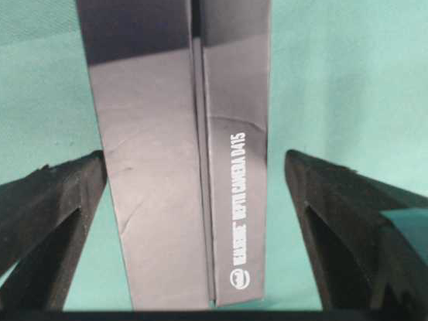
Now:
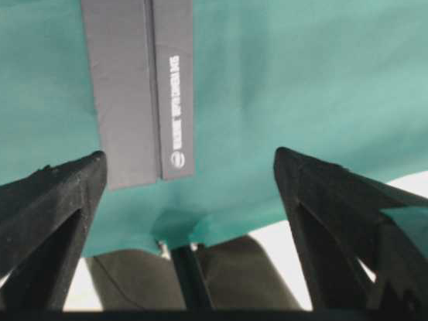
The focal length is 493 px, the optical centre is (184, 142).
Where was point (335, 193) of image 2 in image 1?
on the gripper
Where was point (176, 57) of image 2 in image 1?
[241, 134]
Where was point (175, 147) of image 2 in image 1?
[236, 262]
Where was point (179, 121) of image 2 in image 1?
[242, 228]
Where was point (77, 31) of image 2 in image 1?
hidden
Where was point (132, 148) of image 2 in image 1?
[171, 264]
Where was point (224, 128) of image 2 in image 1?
hidden
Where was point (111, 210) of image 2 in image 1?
hidden
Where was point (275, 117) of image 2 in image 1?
hidden
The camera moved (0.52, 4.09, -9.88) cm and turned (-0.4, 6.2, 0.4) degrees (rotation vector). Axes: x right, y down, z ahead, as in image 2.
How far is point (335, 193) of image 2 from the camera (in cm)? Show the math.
Same point in image 1: it moves with the camera, so can't triangulate
Depth by eye ≈ 11.3 cm
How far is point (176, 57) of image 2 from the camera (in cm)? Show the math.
Same point in image 1: (241, 134)
Lens distortion: small
Without the rotation = (241, 134) rotated by (0.4, -6.2, -0.4) degrees = (187, 130)
Shift in y = 130 − 57 = 73 px
Pixels from centre = 130 − 142 = -12 px
Depth = (focal length × move down − pixels from centre × move ahead) / shift = (493 × 4.09 − (-12) × (-9.88)) / 73 = (2016.37 − 118.56) / 73 = 1897.81 / 73 = 26.0 cm
